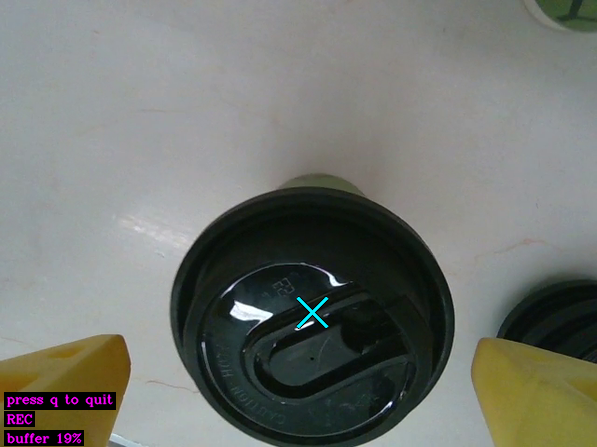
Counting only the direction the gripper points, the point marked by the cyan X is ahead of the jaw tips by 0.7 centimeters.
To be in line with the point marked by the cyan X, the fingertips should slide 0.3 centimeters right.
